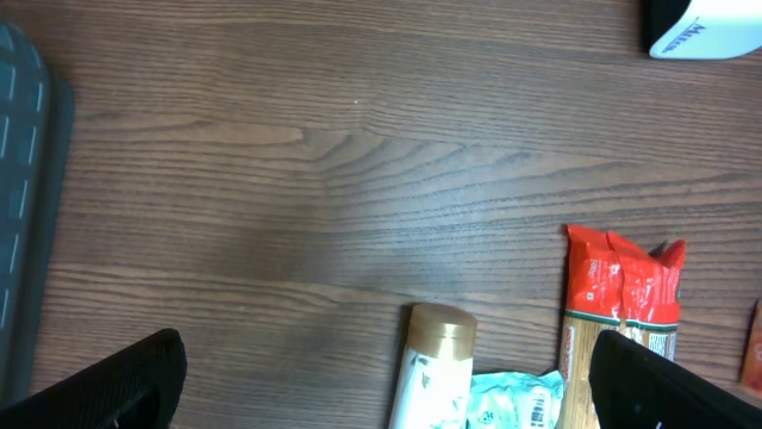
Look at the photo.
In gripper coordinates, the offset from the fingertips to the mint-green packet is 0.098 m right, 0.172 m down and 0.123 m forward.
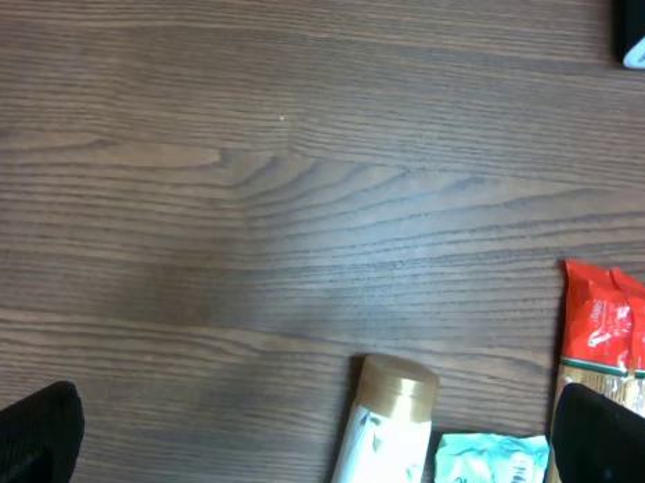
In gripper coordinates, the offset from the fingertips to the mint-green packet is 0.114 m right, 0.174 m down and 0.124 m forward.
